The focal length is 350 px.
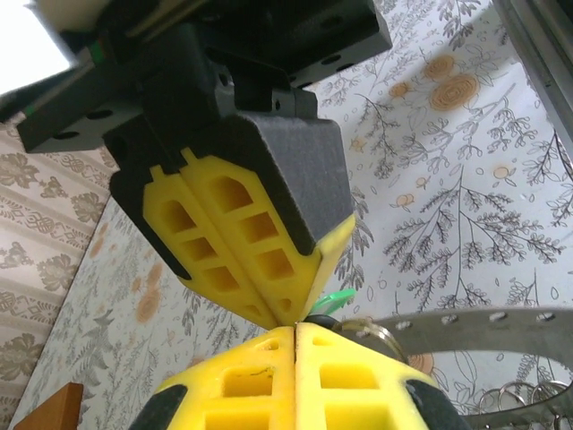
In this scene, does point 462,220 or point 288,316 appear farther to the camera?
point 462,220

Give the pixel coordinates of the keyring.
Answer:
[380, 333]

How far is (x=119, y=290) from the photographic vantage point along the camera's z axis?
19.22 inches

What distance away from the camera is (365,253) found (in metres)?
0.270

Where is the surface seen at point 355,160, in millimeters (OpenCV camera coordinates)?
(62, -51, 326)

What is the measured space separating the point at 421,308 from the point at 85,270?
583 millimetres

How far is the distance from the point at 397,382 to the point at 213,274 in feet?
0.204

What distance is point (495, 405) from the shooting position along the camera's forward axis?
0.176 m

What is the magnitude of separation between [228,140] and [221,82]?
0.013 metres

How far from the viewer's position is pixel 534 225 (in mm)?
206

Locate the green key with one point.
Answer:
(333,299)

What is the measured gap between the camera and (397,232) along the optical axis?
0.858 feet

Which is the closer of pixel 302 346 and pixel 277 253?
pixel 302 346

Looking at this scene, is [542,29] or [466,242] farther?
[542,29]

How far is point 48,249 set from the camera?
2.013 feet

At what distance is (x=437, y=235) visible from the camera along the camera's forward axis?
0.241 metres

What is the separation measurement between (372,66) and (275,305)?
1.147 ft

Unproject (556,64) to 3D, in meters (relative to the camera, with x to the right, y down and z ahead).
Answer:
(0.194, -0.109, 0.251)

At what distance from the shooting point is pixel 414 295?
0.230 metres
